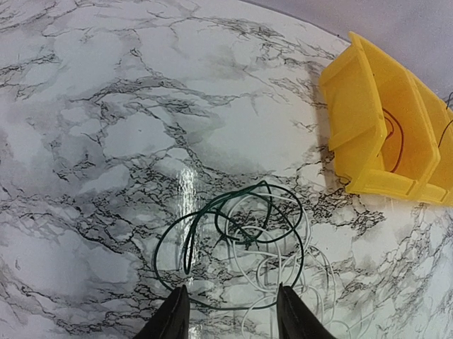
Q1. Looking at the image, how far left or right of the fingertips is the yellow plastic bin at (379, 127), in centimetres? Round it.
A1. The lateral move that lines the hand up with the yellow plastic bin at (379, 127) is 13 cm right.

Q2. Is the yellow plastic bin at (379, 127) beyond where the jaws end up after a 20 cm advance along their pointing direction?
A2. no

